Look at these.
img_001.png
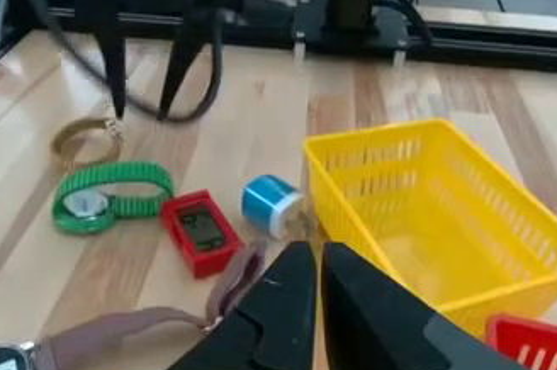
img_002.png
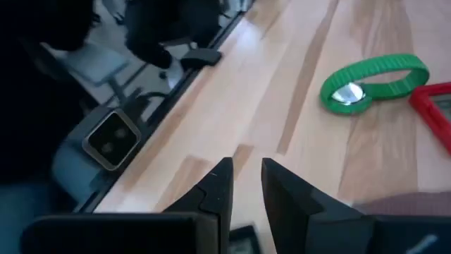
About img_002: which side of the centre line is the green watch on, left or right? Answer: Right
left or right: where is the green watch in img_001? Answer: Left
